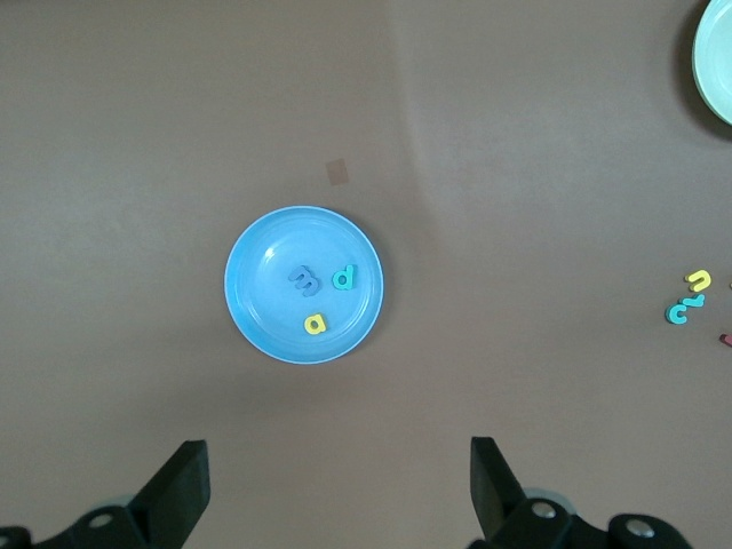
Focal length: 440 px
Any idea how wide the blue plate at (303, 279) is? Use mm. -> The width across the blue plate at (303, 279) works out to 197 millimetres.
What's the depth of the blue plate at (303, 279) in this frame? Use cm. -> From the lens, the blue plate at (303, 279) is about 56.6 centimetres away.
